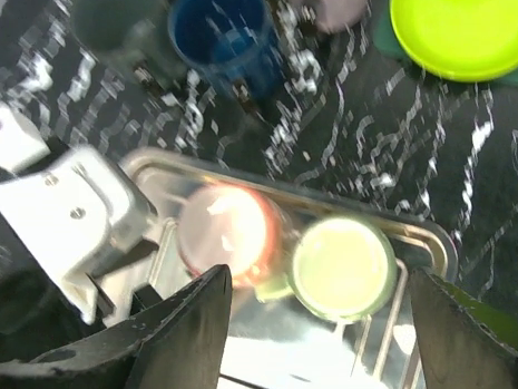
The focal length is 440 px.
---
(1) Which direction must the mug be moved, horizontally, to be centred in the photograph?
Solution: right
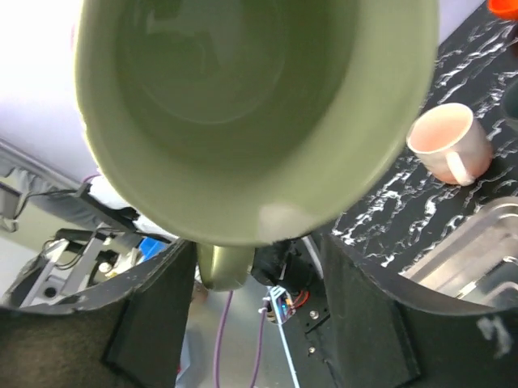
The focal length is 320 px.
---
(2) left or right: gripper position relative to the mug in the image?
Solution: left
